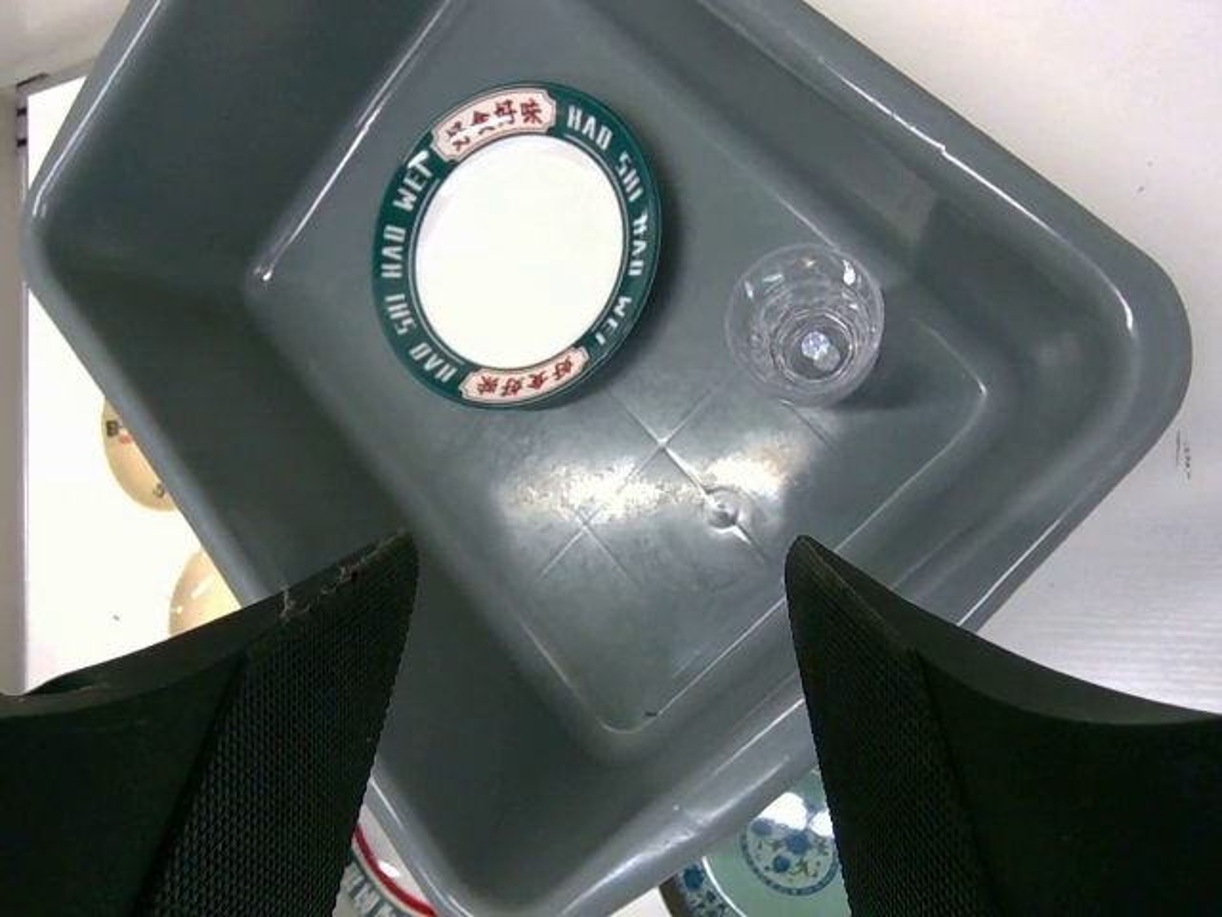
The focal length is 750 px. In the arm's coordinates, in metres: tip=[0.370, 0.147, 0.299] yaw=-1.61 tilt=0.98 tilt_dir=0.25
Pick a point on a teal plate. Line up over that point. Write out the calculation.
Teal plate: at (783, 870)
Where the gripper would land: (821, 514)
Offset right in the picture ~ -0.021 m
Offset up in the picture ~ -0.196 m
Picture right, in the arm's axes = (cos(yaw), sin(yaw)) = (cos(-1.61), sin(-1.61)) = (-0.039, -0.999)
Picture up, in the arm's axes = (-sin(yaw), cos(yaw)) = (0.999, -0.039)
Move = offset right * picture right + offset up * picture up = -0.021 * (-0.039, -0.999) + (-0.196) * (0.999, -0.039) = (-0.195, 0.029) m
New position = tip + move = (0.370, 0.147) + (-0.195, 0.029) = (0.175, 0.176) m
Distance to move = sqrt((-0.195)**2 + 0.029**2) = 0.197 m
Lined up to begin with (within 0.02 m)? 0.197 >= 0.02, so no
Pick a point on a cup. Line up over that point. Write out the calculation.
Cup: at (804, 321)
Where the gripper would land: (821, 514)
Offset right in the picture ~ 0.004 m
Offset up in the picture ~ 0.091 m
Picture right, in the arm's axes = (cos(yaw), sin(yaw)) = (cos(-1.61), sin(-1.61)) = (-0.039, -0.999)
Picture up, in the arm's axes = (-sin(yaw), cos(yaw)) = (0.999, -0.039)
Move = offset right * picture right + offset up * picture up = 0.004 * (-0.039, -0.999) + 0.091 * (0.999, -0.039) = (0.091, -0.008) m
New position = tip + move = (0.370, 0.147) + (0.091, -0.008) = (0.461, 0.139) m
Distance to move = sqrt(0.091**2 + (-0.008)**2) = 0.091 m
Lined up to begin with (within 0.02 m)? 0.091 >= 0.02, so no
